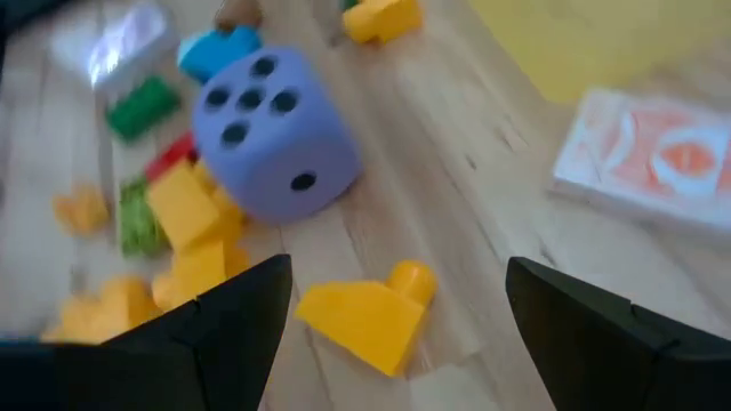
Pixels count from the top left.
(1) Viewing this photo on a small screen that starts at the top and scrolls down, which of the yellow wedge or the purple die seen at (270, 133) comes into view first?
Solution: the purple die
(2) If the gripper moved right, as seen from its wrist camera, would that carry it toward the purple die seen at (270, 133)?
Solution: no
